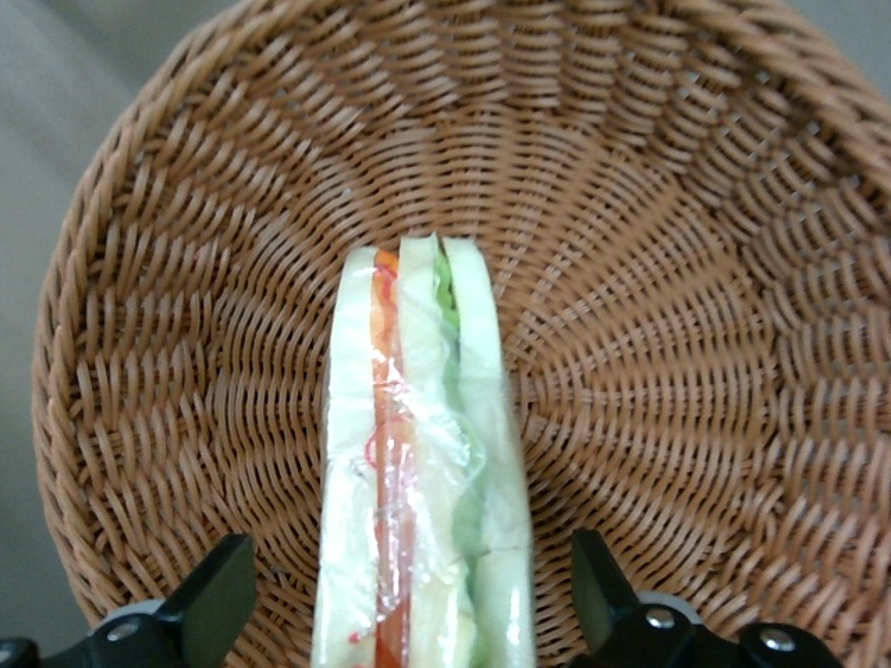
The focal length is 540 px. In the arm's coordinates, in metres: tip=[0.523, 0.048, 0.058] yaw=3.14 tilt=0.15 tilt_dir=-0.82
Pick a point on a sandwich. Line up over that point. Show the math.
Sandwich: at (425, 487)
Spot straight below the gripper: (409, 514)
Error right in the image: about 0.010 m
Error up in the image: about 0.020 m
Image right, in the arm's axes = (cos(yaw), sin(yaw)) = (cos(3.14), sin(3.14)) = (-1.000, 0.002)
Image up, in the arm's axes = (-sin(yaw), cos(yaw)) = (-0.002, -1.000)
Move = error right * image right + error up * image up = 0.010 * (-1.000, 0.002) + 0.020 * (-0.002, -1.000) = (-0.010, -0.020) m
Target = tip + move = (0.523, 0.048) + (-0.010, -0.020) = (0.513, 0.028) m
Distance to move = sqrt((-0.010)^2 + (-0.020)^2) = 0.022 m
Lined up before the move (within 0.02 m)? 0.022 >= 0.02, so no
